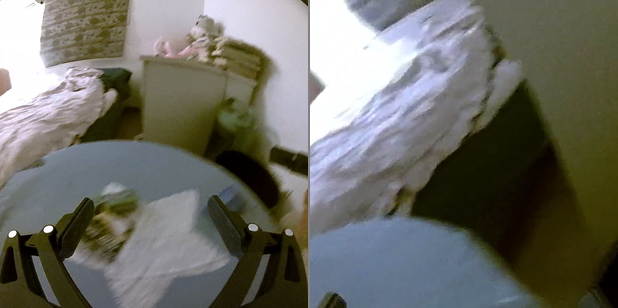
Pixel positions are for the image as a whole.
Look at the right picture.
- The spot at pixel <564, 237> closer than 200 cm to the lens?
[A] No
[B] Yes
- [B] Yes
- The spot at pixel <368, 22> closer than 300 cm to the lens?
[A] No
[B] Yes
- [B] Yes
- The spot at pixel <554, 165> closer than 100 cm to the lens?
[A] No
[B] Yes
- [A] No
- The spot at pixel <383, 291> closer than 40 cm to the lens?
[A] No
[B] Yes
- [B] Yes
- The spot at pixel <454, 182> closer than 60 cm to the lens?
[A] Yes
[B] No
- [B] No
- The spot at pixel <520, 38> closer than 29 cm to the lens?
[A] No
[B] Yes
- [A] No
